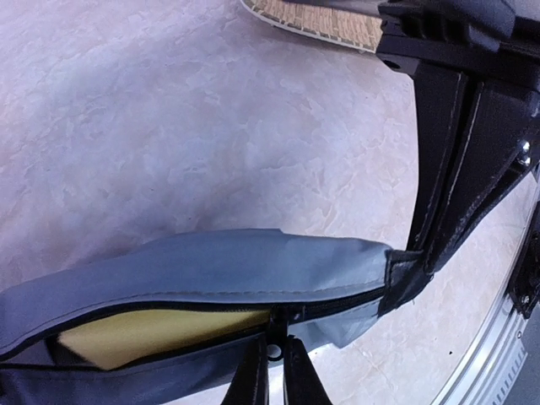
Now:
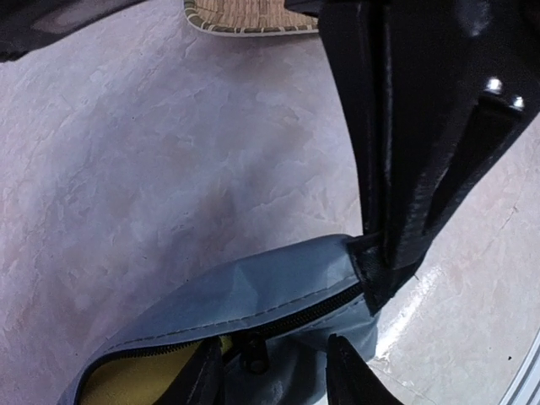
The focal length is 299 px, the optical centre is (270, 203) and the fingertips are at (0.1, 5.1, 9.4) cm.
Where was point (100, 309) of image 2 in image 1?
[90, 231]
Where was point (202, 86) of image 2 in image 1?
[234, 58]
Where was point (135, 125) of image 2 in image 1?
[166, 71]
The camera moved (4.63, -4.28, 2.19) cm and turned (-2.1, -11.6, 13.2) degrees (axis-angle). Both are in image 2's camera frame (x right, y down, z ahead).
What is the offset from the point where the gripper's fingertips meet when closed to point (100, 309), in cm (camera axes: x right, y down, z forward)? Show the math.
In image 1: (90, 231)
Lens distortion: too large to triangulate
Depth by eye ≈ 19.4 cm
Right of the camera ≈ -13.1 cm
Down from the camera ≈ 8.2 cm
From the fingertips = (right, down, depth) − fingertips = (-13.1, 8.2, 19.4) − (0.1, 5.1, 9.4) = (-13.2, 3.1, 10.0) cm
Between the fingers? no
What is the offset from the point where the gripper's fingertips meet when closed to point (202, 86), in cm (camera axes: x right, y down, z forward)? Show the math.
In image 1: (234, 58)
Lens distortion: large, but it has little effect on this depth
With the camera's turn undone = (234, 58) rotated by (2.1, 11.6, -13.2) degrees = (261, 52)
Parallax in x = 261 − 202 = 59 px
Pixels from centre = 261 − 270 = -9 px
Depth = (focal length × move right − pixels from centre × move ahead) ÷ parallax = (299 × 4.63 − (-9) × 2.19) ÷ 59 = (1384.37 − (-19.71)) ÷ 59 = 1404.08 ÷ 59 = 23.8 cm
Right of the camera ≈ -5.9 cm
Down from the camera ≈ -9.9 cm
From the fingertips = (right, down, depth) − fingertips = (-5.9, -9.9, 23.8) − (0.1, 5.1, 9.4) = (-6.0, -15.0, 14.4) cm
Between the fingers? no
